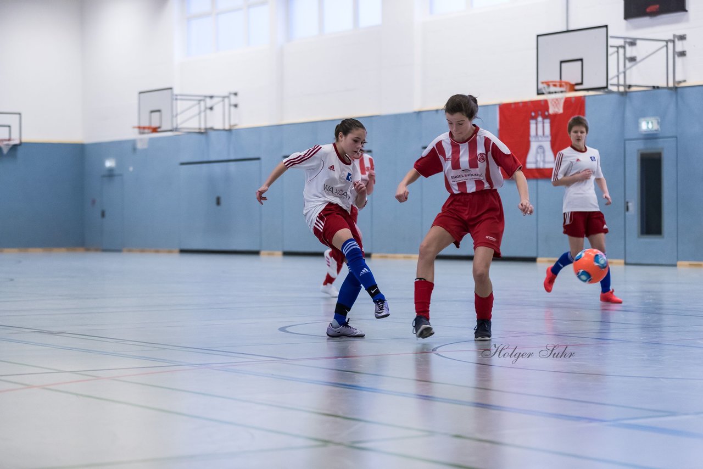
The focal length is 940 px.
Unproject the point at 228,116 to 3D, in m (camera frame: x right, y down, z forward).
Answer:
(-3.69, -3.55, 28.36)

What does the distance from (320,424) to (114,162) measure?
30.5m

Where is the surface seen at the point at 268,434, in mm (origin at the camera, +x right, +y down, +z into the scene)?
(-301, 721, 3412)

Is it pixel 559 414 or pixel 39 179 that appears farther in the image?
pixel 39 179

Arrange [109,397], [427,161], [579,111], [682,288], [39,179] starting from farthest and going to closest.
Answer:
[39,179], [579,111], [682,288], [427,161], [109,397]

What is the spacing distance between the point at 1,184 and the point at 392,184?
50.8 feet

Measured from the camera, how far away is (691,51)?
1839 cm

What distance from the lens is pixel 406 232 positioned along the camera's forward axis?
23906mm

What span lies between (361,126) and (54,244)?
29.0 m

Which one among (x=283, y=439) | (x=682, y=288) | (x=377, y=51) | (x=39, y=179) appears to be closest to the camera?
(x=283, y=439)

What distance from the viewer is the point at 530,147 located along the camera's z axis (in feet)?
69.7

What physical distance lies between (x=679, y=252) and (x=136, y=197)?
19.2 m

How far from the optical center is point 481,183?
654 cm

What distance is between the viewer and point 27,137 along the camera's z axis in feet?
108

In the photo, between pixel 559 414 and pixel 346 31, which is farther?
pixel 346 31

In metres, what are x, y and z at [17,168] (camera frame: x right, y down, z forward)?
(-11.57, -2.29, 32.75)

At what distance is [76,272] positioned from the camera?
16.7 metres

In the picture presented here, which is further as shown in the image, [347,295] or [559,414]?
[347,295]

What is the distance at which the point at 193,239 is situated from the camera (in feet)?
98.1

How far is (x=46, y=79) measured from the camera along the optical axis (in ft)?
109

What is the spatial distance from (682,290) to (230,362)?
25.9ft

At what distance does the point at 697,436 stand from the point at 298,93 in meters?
23.6

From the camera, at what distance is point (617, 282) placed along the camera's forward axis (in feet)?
44.1
